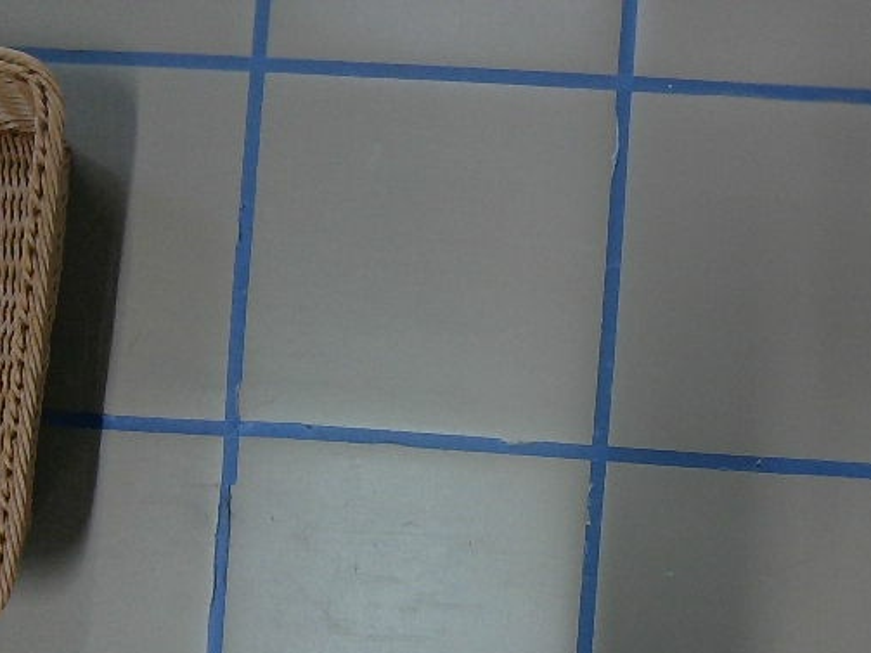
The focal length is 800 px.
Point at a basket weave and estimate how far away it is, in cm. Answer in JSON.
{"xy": [11, 151], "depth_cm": 52.7}
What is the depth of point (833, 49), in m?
0.512
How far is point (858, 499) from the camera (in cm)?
51.1
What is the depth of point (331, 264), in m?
0.524
